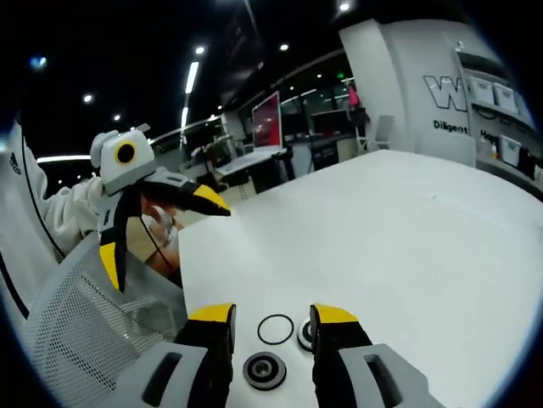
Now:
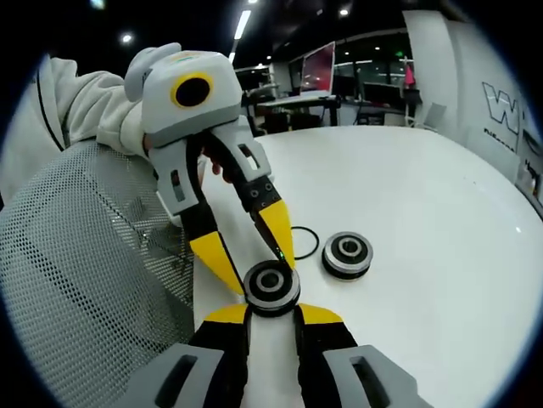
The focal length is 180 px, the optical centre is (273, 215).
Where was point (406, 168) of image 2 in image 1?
[365, 214]
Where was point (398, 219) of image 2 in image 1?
[360, 281]
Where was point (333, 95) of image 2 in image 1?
[284, 148]
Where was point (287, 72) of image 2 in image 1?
[238, 120]
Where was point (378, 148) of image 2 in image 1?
[335, 197]
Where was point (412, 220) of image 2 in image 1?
[375, 277]
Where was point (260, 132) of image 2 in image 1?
[222, 185]
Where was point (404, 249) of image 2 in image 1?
[368, 310]
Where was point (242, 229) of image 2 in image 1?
hidden
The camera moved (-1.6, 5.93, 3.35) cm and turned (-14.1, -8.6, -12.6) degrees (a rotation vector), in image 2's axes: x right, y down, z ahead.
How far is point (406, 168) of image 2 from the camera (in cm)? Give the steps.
Match in image 1: (365, 214)
Lens distortion: too large to triangulate
Estimated depth ≈ 28.0 cm
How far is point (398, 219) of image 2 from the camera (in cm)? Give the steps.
Match in image 1: (360, 281)
Lens distortion: too large to triangulate
Estimated depth ≈ 17.8 cm
